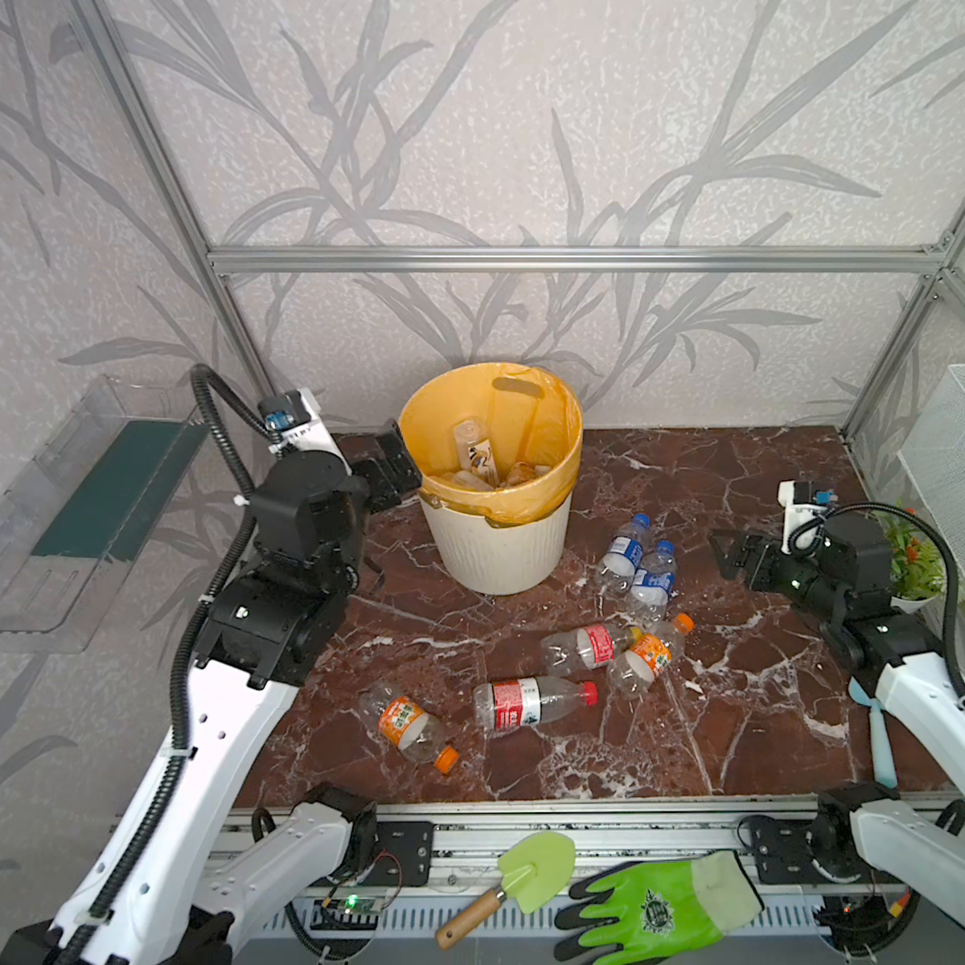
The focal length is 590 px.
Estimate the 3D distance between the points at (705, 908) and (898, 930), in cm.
22.8
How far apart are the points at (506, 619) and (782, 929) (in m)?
0.530
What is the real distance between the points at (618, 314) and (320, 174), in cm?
52.6
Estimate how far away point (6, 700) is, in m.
0.630
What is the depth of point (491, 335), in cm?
110.4
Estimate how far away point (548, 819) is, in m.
0.788
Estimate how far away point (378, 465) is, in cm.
55.5
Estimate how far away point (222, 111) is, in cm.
81.0
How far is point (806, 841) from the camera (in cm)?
75.0
